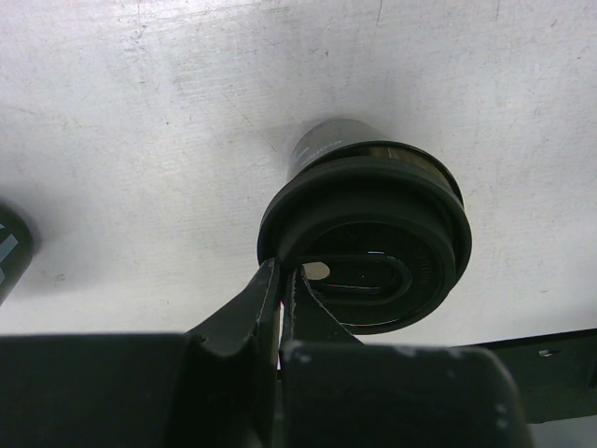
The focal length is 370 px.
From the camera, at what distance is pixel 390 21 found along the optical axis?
207 mm

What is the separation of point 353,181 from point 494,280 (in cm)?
23.9

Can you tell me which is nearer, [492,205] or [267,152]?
[267,152]

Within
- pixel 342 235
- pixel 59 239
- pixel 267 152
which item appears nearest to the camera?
pixel 342 235

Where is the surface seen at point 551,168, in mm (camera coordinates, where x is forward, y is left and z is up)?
(259, -182, 43)

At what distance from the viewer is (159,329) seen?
0.319 metres

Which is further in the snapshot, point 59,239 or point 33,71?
point 59,239

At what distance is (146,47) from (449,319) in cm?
31.6

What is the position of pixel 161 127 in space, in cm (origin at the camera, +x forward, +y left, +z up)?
(23.1, 8.5, 6.4)

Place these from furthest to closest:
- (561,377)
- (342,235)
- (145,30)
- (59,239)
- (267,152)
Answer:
(561,377) → (59,239) → (267,152) → (145,30) → (342,235)

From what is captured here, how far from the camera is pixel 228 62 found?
0.702ft

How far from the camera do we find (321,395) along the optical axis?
0.030m

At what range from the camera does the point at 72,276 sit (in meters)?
0.286

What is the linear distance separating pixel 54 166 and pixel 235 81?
0.134 metres

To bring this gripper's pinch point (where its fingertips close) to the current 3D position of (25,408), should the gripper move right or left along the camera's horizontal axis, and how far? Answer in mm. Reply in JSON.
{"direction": "left", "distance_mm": 17}

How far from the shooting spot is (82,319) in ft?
1.012

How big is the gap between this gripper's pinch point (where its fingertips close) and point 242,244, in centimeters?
13.4

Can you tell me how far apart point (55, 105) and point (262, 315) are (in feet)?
0.700

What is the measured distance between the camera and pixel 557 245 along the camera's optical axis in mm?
295

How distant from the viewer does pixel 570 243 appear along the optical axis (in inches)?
11.56

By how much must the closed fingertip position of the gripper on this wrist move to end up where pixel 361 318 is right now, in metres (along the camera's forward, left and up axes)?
(0.015, -0.034, -0.023)

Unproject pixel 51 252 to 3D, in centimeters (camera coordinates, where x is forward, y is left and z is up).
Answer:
(27.3, 18.4, -1.8)

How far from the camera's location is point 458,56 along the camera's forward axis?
0.219m

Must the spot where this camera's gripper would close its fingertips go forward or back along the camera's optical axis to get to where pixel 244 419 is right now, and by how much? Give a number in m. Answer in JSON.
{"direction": "back", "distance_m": 0.087}

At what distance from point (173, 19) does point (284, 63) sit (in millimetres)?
66

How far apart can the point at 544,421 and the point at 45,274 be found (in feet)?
1.783
